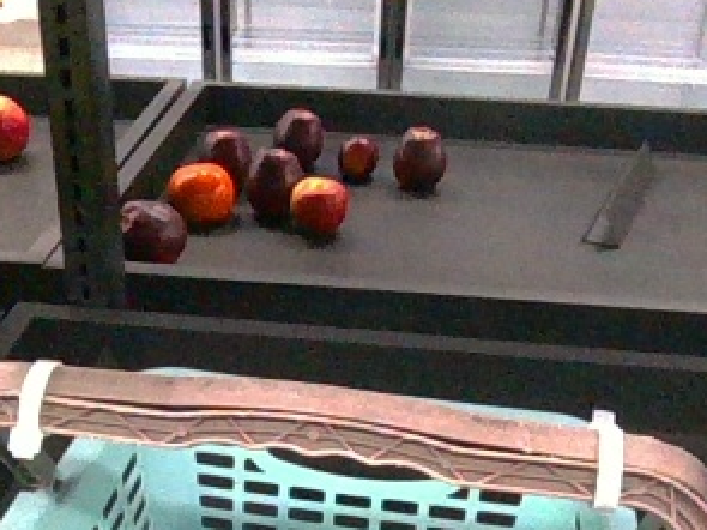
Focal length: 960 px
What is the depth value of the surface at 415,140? Approx. 156.1cm.
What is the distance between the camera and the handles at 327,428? Approx. 31.1cm.
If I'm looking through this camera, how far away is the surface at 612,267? Approx. 128.0cm.
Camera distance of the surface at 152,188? Approx. 140.2cm.
